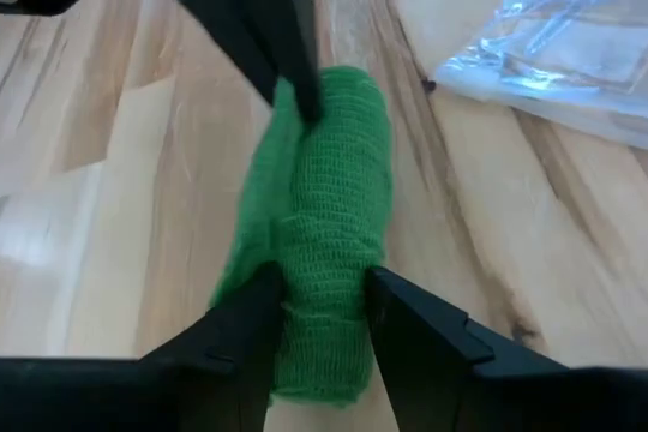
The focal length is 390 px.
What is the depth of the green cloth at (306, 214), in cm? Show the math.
True size ~ 9.4 cm
Edges: (285, 396), (323, 71)
Size in the image = sqrt((323 - 285)**2 + (396 - 71)**2) = 327 px
Depth = focal length * true size / size in the image = 390 * 9.4 / 327 = 11.2 cm
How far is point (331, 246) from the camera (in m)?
0.101
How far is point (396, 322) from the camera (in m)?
0.081
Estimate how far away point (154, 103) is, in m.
0.210
